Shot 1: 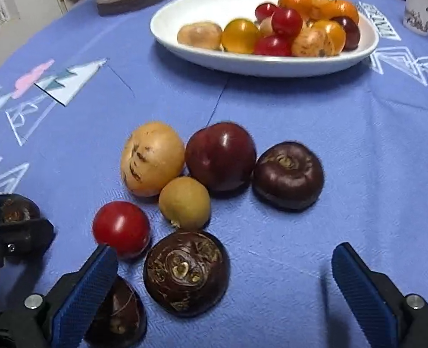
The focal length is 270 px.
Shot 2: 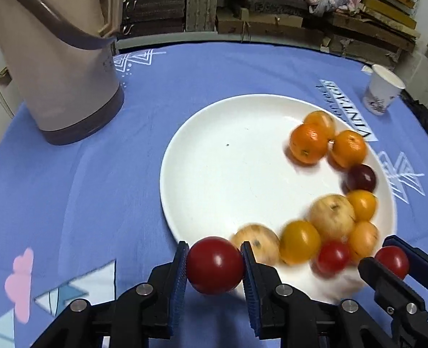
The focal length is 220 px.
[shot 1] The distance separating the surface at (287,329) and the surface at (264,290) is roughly 2.4 cm.
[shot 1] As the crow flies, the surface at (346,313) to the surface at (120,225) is 12.6 cm.
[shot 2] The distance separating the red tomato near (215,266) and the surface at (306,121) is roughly 22.3 cm.
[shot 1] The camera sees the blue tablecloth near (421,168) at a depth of 15.6 cm.
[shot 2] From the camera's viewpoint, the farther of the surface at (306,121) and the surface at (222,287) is the surface at (306,121).
